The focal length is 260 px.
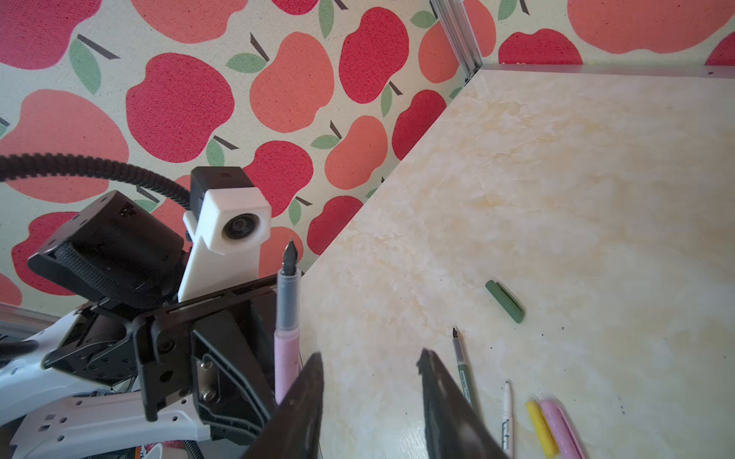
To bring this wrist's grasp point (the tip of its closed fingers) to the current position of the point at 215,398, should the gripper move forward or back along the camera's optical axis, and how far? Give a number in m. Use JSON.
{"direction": "forward", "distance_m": 0.064}

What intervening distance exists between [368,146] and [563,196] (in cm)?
42.6

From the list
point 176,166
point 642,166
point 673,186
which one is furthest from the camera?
point 176,166

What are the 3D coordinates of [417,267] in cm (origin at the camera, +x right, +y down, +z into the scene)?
(8.0, 8.1, 44.9)

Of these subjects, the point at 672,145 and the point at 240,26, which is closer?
the point at 672,145

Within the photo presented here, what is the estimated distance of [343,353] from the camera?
0.456 m

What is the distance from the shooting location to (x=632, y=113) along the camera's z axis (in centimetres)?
35.1

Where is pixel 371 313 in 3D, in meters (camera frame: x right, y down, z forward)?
(0.000, 0.161, 0.461)

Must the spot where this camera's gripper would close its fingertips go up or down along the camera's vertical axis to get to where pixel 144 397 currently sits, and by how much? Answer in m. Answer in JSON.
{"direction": "down", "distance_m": 0.048}

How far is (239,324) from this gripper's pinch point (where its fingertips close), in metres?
0.120

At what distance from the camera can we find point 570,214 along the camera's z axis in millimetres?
338

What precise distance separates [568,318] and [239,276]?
1.113 ft

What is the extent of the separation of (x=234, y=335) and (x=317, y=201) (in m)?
0.514

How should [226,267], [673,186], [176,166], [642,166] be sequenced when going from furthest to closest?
[176,166], [642,166], [673,186], [226,267]

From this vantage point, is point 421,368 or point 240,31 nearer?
point 421,368

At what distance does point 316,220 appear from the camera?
2.202 feet

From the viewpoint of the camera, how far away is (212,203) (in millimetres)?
136

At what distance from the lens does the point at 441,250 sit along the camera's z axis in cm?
43.4

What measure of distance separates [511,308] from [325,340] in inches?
13.41

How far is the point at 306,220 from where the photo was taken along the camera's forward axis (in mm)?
661

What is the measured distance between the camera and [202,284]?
0.556 ft

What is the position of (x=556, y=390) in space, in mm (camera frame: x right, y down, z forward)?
(191, 168, 265)

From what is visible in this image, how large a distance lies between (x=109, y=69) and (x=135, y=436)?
0.489 metres

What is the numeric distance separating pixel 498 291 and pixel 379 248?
9.69 inches

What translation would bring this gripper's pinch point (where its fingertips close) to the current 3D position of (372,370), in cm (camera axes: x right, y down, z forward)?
(0.3, 17.6, 31.0)

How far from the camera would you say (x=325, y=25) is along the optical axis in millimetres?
504

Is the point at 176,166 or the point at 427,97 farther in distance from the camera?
the point at 427,97
